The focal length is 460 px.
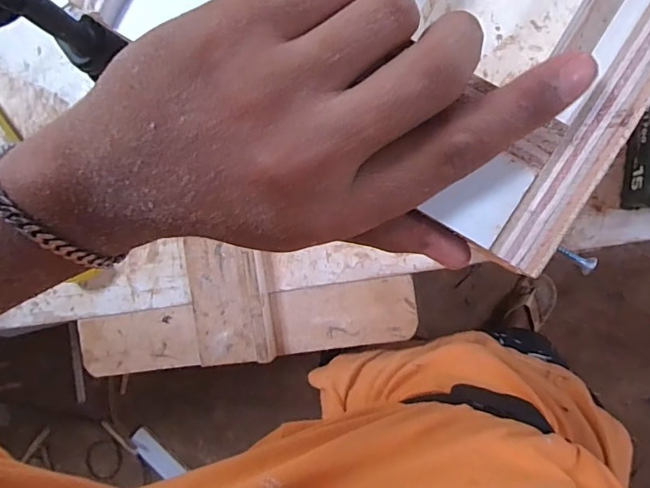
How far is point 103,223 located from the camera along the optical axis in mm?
171

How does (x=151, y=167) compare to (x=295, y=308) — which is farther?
(x=295, y=308)

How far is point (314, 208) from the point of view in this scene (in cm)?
14.2

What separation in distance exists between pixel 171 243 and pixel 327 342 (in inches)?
10.27

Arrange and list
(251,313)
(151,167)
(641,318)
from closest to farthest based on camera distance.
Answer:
(151,167)
(251,313)
(641,318)

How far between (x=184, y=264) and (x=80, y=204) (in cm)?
50.0

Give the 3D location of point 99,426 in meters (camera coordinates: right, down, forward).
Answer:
(-0.742, 0.599, 1.549)

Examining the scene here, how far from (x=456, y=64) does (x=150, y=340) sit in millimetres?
635

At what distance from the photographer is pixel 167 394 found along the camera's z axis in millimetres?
1548

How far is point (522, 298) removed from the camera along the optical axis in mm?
1298

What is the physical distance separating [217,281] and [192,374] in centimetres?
103.7

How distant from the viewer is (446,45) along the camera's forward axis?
0.424 ft

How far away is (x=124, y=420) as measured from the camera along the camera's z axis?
1.523m

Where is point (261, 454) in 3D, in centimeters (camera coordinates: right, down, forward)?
(-4.4, 14.8, 32.6)

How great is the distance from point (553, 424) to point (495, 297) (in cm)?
98.9

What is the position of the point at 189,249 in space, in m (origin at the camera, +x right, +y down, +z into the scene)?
(-0.186, 0.007, 0.640)

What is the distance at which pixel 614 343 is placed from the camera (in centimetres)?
124.6

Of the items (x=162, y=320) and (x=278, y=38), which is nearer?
(x=278, y=38)

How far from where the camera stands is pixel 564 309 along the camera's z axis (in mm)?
1332

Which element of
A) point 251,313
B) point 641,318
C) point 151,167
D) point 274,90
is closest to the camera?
point 274,90

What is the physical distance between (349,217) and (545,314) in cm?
131.5

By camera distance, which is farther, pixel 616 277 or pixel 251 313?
pixel 616 277

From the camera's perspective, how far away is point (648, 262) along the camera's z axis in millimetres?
1202
